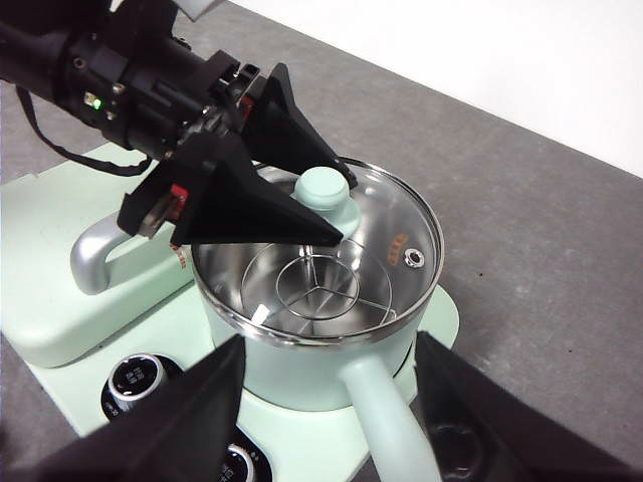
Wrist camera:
whats closer to the camera the surface at (x=431, y=69) or the surface at (x=15, y=190)
Tell me briefly.
The nearer one is the surface at (x=15, y=190).

I'm checking: the surface at (x=536, y=205) further than 24 cm from the camera? Return a boolean.
true

What's the z-distance of the surface at (x=280, y=202) from the camera? Tell me briefly.
Around 22.2 cm.

